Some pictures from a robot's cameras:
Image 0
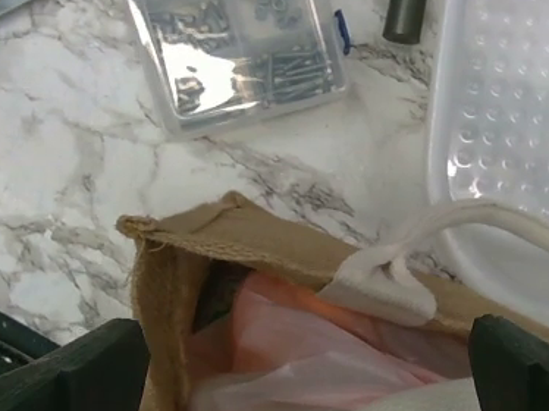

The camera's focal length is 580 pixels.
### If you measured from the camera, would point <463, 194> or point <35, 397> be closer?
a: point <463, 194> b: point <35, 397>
b

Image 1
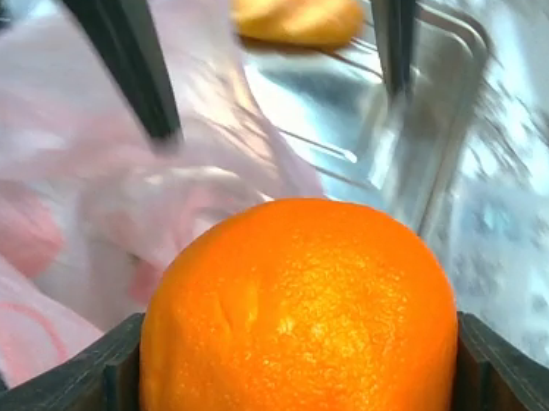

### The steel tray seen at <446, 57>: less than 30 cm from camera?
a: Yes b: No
b

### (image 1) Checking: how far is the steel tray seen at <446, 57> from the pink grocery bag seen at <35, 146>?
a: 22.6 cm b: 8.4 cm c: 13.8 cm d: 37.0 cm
d

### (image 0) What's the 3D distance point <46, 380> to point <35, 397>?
0.5 cm

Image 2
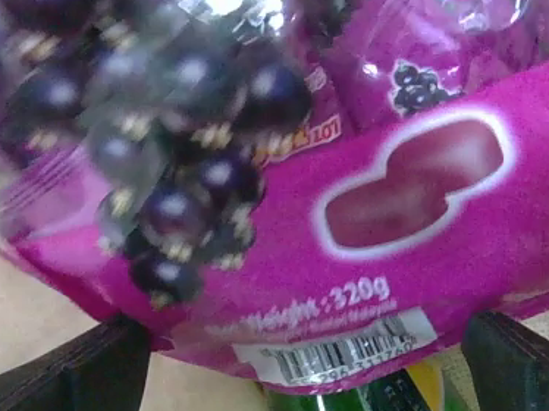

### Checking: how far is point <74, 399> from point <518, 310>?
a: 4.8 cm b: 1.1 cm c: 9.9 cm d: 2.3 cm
c

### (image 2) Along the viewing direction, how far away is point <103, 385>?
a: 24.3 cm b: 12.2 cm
b

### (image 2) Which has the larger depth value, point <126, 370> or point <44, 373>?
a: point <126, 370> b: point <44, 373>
a

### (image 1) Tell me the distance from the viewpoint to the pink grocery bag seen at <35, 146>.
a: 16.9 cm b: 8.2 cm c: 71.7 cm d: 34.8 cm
d

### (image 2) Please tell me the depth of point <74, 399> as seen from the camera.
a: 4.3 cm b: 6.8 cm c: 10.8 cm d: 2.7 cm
c

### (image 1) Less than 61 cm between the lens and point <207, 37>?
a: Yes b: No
a

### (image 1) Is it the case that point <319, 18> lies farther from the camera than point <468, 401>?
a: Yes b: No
a

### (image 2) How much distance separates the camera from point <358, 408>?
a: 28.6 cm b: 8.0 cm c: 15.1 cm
c

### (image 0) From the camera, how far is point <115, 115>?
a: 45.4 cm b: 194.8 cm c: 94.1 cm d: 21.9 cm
a

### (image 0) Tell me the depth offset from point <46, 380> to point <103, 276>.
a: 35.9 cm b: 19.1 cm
a

